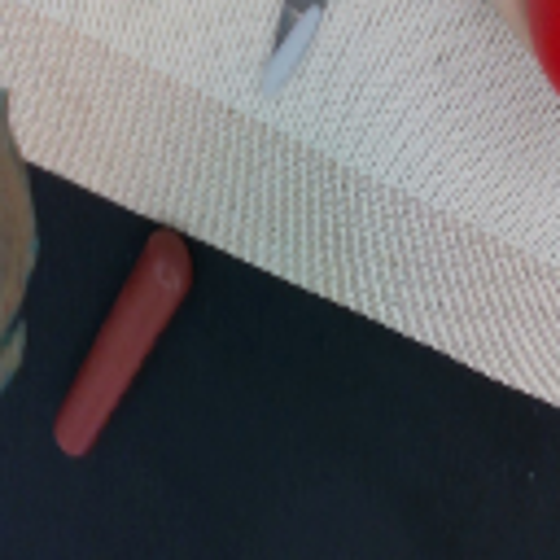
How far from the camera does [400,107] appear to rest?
0.160 m

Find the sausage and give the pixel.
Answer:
[120, 347]

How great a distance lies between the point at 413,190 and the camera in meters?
0.173
